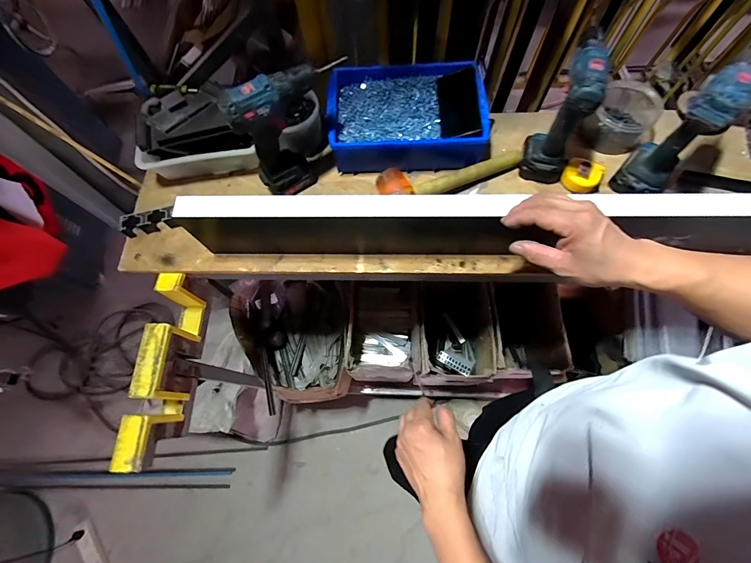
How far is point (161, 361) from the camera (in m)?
0.614
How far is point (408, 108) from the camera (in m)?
0.638
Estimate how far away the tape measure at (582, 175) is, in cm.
64.9
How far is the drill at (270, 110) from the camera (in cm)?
60.0
